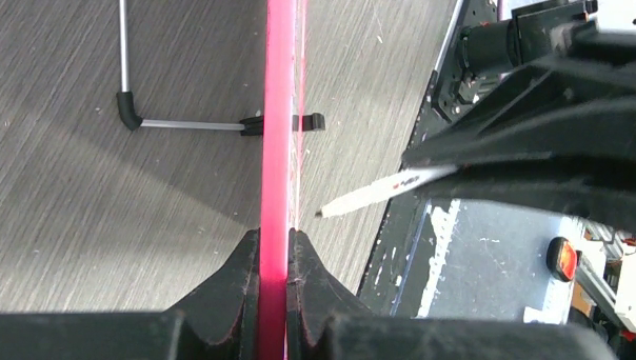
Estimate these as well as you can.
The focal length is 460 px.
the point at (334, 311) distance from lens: 3 in
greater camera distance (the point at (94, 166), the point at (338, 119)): the point at (338, 119)
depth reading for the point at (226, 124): 14 in
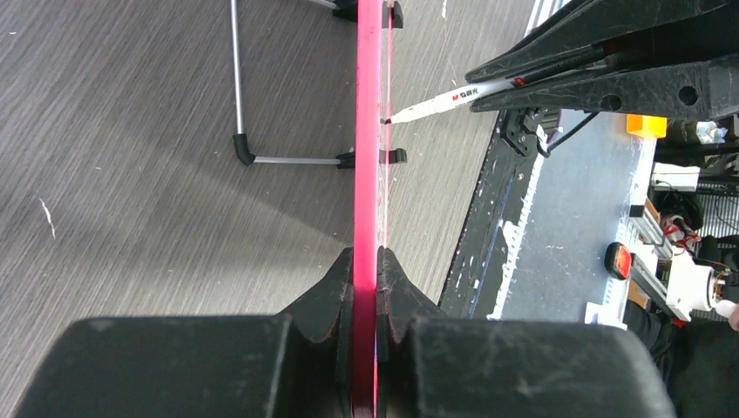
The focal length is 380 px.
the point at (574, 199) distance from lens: 27 in
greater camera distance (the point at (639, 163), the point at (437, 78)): the point at (639, 163)
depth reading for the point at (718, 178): 128 in
